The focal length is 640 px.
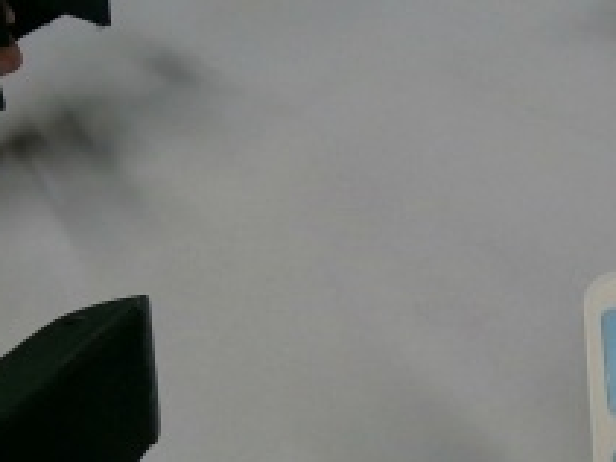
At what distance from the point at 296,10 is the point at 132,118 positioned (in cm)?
12.8

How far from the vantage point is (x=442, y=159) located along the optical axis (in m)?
0.282

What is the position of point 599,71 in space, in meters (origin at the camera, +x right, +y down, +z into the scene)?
(0.135, -0.074, 0.281)

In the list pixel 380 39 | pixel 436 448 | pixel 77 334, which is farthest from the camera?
pixel 380 39

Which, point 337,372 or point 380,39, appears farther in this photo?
point 380,39

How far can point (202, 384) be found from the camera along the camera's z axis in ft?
0.813

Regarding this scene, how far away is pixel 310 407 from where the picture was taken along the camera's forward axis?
0.222 meters

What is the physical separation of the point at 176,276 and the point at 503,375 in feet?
0.519

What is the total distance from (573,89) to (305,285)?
151 mm

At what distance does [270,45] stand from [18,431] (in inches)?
14.73

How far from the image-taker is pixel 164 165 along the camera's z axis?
36.4 centimetres

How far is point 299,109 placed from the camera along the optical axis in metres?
0.352

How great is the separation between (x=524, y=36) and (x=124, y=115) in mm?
247

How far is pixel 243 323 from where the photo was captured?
0.859ft

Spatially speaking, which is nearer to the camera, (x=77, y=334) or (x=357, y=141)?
(x=77, y=334)

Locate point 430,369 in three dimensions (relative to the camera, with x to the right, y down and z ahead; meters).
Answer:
(0.042, 0.048, 0.213)

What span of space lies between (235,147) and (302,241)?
92 millimetres

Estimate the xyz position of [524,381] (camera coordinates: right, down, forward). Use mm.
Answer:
(70, 49, 197)

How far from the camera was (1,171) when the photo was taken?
432 mm

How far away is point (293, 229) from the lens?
288mm

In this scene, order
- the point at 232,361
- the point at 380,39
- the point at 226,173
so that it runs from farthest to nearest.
1. the point at 380,39
2. the point at 226,173
3. the point at 232,361

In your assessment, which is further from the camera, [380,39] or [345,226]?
[380,39]

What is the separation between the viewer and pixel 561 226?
23.2cm
